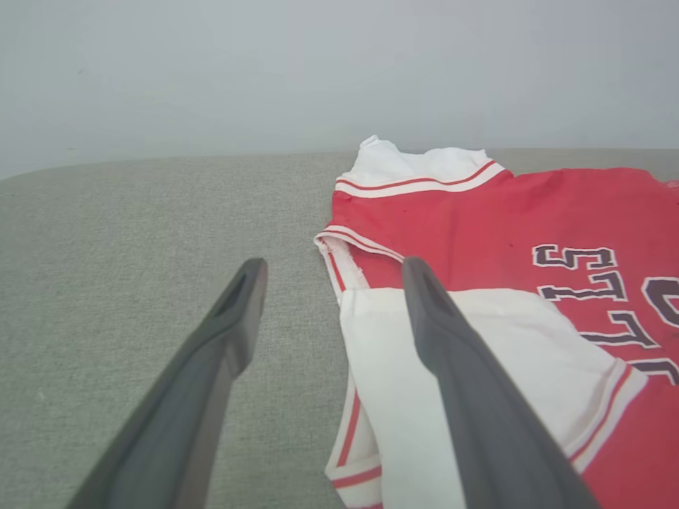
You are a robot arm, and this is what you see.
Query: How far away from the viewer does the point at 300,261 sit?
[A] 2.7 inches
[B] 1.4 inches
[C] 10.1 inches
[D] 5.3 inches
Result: [C] 10.1 inches
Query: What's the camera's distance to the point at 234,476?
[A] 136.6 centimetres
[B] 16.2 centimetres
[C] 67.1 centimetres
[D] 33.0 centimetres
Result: [B] 16.2 centimetres
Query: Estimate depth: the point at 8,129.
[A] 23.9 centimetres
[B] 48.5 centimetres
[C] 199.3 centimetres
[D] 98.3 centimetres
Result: [B] 48.5 centimetres
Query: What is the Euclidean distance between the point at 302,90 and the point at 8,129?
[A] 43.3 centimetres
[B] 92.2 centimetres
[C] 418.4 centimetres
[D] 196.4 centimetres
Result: [A] 43.3 centimetres
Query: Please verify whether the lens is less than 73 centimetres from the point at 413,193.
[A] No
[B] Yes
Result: [B] Yes
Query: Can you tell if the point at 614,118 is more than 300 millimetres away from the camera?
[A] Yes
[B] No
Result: [A] Yes
